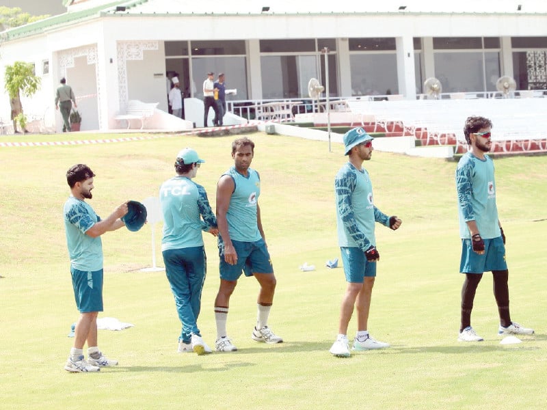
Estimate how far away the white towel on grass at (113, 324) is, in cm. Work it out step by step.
Edge pixels: (97, 322), (133, 325)
True span: about 37.8 cm
Apparent span = sqrt((133 - 97)^2 + (325 - 322)^2) = 36 px
Focal length: about 1070 px
Depth = focal length * true span / apparent span = 1070 * 37.8 / 36 = 1123.5 cm
